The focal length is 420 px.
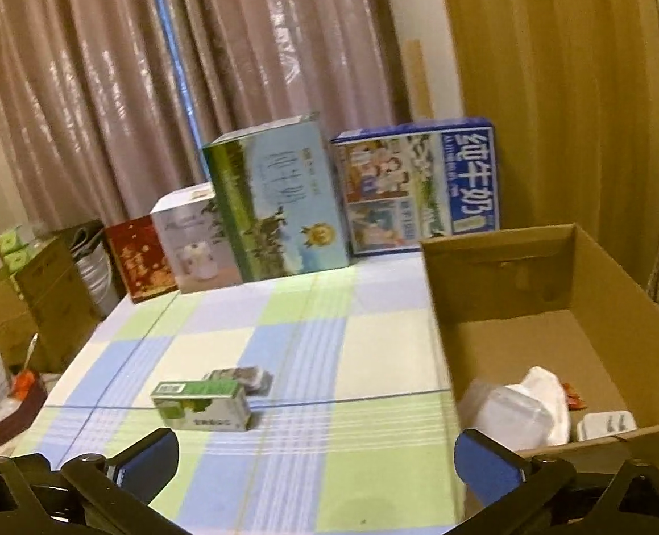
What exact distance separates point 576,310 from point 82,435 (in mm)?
714

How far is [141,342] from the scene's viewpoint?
69.1 centimetres

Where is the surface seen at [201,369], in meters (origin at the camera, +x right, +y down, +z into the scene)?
(-0.187, 0.146, 0.591)

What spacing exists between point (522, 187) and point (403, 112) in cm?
84.7

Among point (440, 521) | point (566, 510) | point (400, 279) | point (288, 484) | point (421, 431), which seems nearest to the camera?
point (566, 510)

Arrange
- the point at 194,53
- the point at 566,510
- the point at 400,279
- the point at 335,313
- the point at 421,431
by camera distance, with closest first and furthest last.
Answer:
the point at 566,510 → the point at 421,431 → the point at 335,313 → the point at 400,279 → the point at 194,53

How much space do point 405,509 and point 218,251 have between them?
0.58m

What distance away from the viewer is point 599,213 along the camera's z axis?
814mm

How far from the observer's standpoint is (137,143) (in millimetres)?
1607

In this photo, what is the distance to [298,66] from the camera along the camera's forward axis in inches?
57.13

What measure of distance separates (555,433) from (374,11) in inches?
59.52

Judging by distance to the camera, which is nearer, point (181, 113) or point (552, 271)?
point (552, 271)

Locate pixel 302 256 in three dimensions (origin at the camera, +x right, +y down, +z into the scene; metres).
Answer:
(-0.048, -0.020, 0.776)

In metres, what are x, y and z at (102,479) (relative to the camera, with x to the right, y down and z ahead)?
(-0.046, 0.041, 0.069)

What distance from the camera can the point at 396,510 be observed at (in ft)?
1.10

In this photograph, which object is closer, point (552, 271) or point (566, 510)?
point (566, 510)

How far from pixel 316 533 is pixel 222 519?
0.10 m

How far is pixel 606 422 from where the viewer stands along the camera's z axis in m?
0.32

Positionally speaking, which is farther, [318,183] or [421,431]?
[318,183]

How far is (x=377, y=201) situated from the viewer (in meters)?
0.76

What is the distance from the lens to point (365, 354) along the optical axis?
551 mm

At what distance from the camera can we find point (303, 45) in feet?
4.70

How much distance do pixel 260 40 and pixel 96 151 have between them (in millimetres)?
820
